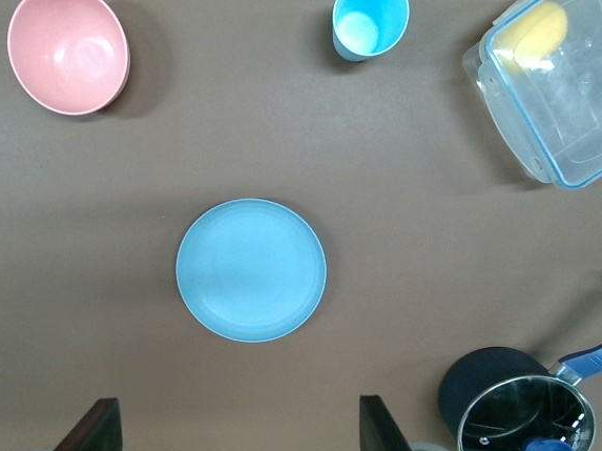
Question: Can you estimate how wide the blue plate actually is? Use m. Leave out the unit.
Answer: 0.205

Question: Camera-to-blue plate range? Use m. Leave out the unit.
Answer: 0.568

